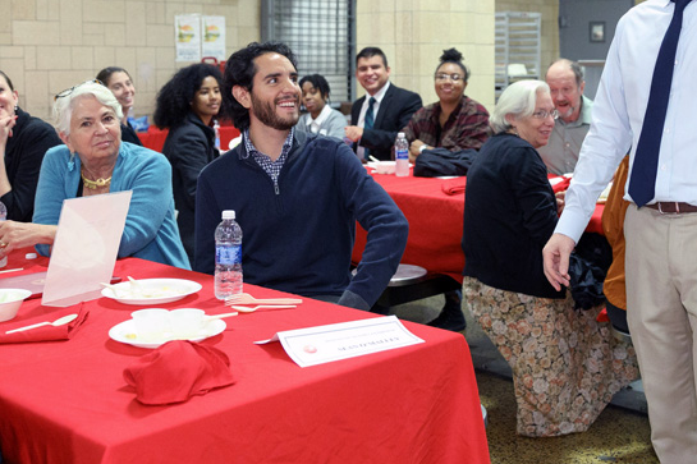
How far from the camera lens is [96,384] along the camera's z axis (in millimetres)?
1809

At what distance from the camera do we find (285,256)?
298 cm

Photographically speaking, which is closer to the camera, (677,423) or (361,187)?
(677,423)

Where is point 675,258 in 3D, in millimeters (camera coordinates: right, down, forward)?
(778, 62, 2339)

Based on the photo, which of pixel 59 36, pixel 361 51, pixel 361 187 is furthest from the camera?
pixel 59 36

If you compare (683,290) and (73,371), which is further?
(683,290)

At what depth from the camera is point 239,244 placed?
2682 millimetres

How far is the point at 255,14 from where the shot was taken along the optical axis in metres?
10.7

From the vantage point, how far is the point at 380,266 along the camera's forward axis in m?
2.84

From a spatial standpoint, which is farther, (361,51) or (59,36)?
(59,36)

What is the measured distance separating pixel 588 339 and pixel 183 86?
232cm

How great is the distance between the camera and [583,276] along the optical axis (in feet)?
12.1

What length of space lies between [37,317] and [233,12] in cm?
854

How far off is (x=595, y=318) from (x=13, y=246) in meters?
2.27

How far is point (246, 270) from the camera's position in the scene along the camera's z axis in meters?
3.02

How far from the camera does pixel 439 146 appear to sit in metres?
5.84

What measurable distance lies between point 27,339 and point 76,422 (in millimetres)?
559

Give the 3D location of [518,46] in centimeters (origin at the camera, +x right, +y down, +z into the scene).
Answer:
(249, -273, 1416)

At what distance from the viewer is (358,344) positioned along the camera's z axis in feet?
6.56

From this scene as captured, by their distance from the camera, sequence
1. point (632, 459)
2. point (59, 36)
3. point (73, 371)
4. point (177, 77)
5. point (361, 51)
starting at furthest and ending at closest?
point (59, 36) → point (361, 51) → point (177, 77) → point (632, 459) → point (73, 371)

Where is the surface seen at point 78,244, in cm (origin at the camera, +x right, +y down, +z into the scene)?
(-67, 3, 238)

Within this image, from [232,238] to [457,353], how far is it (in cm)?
92

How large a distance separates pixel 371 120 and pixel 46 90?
142 inches
